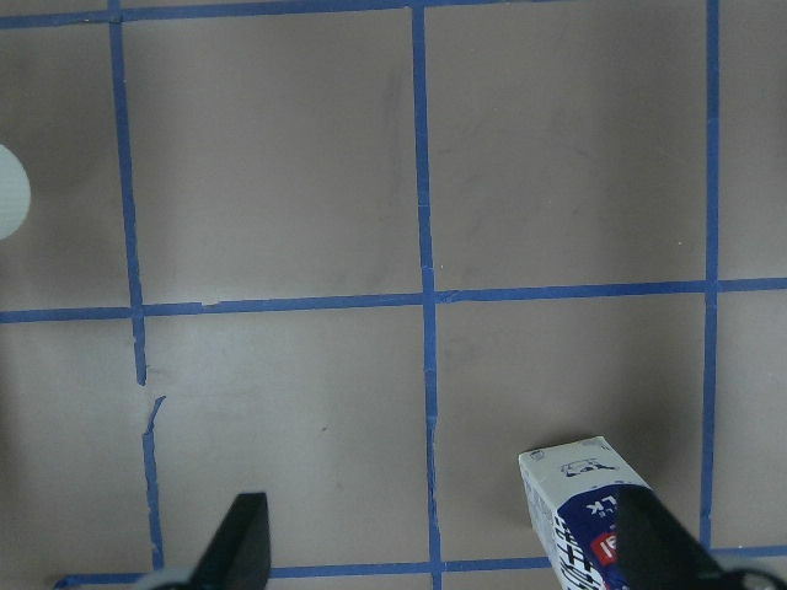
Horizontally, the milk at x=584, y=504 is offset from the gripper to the right.
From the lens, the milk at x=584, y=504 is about 37.4 centimeters away.
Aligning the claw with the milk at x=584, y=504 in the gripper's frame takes 11.1 centimeters to the right and 10.3 centimeters down.
